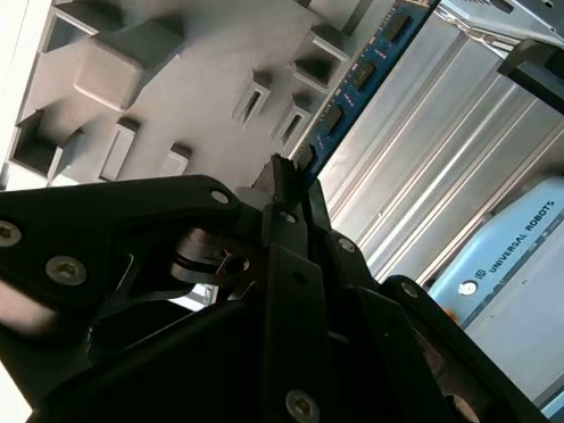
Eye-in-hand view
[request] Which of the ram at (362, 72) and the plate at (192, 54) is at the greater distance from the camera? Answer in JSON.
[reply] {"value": "plate"}
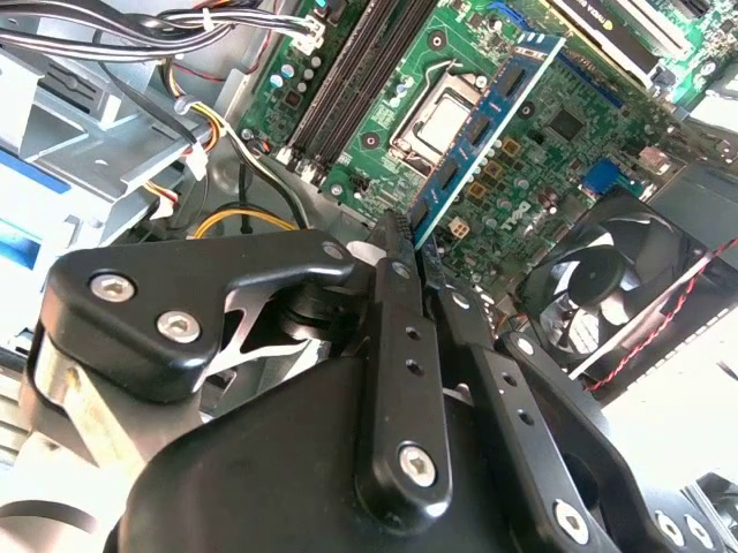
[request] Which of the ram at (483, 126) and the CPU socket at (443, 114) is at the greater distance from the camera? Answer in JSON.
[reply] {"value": "CPU socket"}
